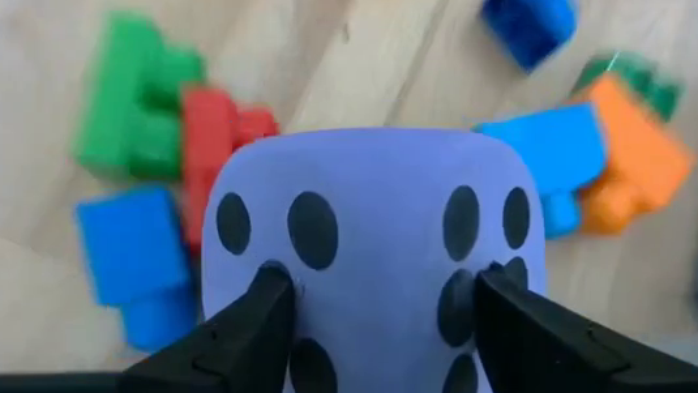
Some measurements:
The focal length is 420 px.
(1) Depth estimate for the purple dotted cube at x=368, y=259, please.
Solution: 90 millimetres.
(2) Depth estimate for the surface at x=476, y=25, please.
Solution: 244 millimetres.
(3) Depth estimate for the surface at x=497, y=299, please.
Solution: 87 millimetres.
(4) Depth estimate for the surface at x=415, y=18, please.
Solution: 237 millimetres.
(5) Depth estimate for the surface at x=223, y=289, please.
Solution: 111 millimetres.
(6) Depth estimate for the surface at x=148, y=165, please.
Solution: 160 millimetres.
